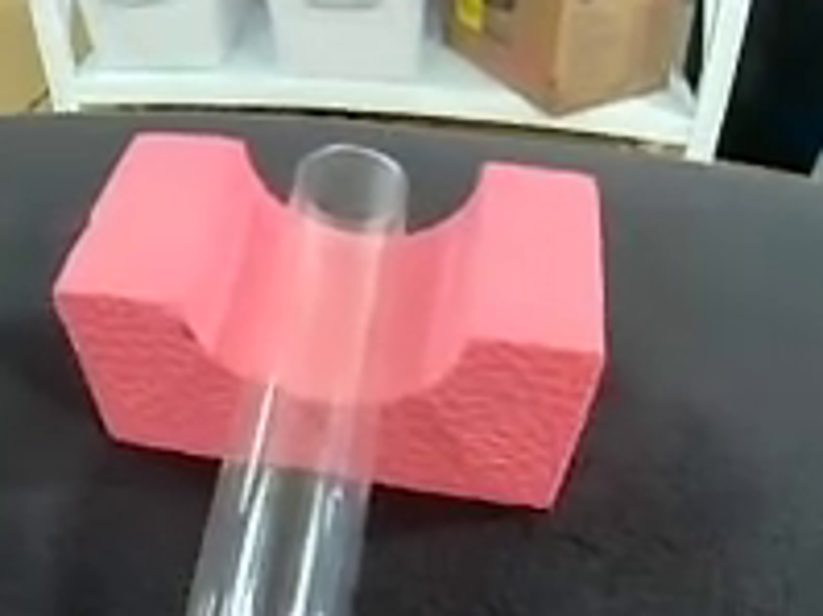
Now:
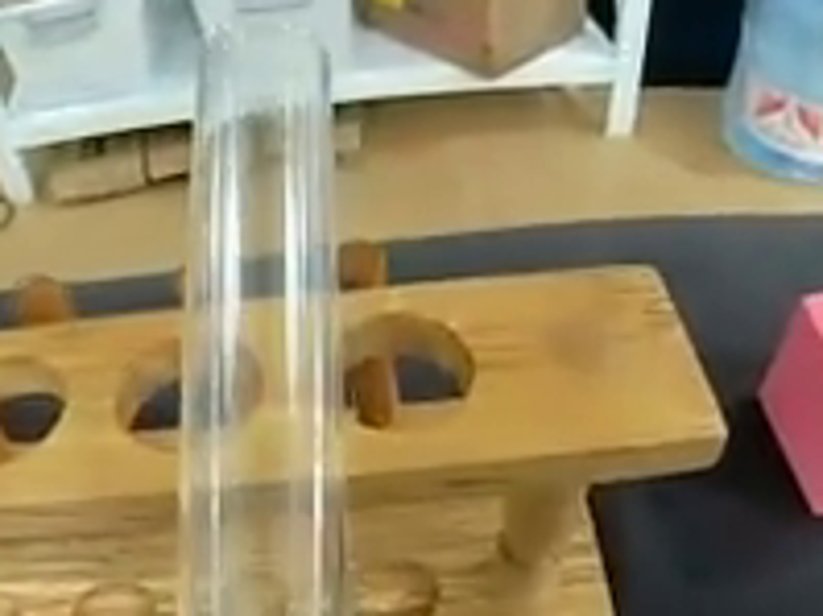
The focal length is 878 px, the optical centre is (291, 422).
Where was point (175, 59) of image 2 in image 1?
[247, 44]
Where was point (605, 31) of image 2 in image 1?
[690, 89]
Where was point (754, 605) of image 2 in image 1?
out of view
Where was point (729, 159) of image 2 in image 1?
hidden
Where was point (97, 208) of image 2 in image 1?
hidden
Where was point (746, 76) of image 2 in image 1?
out of view
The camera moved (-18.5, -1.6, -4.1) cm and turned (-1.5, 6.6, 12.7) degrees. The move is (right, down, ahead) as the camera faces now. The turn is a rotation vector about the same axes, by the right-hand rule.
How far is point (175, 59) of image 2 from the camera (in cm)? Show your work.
Match in image 1: (247, 44)
Lens distortion: too large to triangulate
Estimated depth ≈ 142.6 cm
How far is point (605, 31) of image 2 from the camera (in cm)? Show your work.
Match in image 1: (690, 89)
Lens distortion: too large to triangulate
Estimated depth ≈ 147.2 cm
